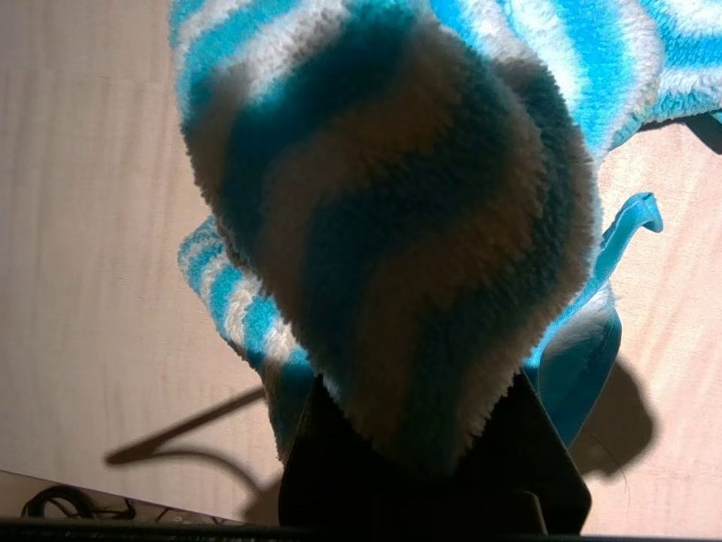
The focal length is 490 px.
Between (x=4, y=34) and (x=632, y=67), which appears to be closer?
(x=632, y=67)

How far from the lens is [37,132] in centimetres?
21.5

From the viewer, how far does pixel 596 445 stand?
216 mm

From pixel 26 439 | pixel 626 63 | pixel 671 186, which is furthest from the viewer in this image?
pixel 26 439

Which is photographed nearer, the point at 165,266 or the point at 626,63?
the point at 626,63

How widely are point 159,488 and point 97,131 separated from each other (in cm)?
17.1

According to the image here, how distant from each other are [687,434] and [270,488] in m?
0.192

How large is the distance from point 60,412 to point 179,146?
14.5 cm

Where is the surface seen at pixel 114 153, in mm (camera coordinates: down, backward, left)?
(-51, -213, 107)

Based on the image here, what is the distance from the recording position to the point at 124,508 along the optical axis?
0.801ft

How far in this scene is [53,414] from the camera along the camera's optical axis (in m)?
0.239

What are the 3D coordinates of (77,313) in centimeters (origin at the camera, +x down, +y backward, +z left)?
(2.0, -22.8, 13.2)

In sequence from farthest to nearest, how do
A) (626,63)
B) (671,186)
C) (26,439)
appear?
(26,439) > (671,186) > (626,63)

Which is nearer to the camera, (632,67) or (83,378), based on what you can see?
(632,67)

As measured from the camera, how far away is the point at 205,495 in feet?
0.778

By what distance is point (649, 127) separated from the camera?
0.625 ft

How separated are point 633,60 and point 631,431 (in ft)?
0.507

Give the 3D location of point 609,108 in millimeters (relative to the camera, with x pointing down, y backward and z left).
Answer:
(-51, -152, -78)

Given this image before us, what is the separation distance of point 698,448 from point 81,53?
31.7cm

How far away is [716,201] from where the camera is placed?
0.633 feet

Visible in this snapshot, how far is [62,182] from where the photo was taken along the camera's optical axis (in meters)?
0.217

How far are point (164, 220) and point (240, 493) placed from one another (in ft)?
0.442

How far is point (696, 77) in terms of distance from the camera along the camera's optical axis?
0.157m
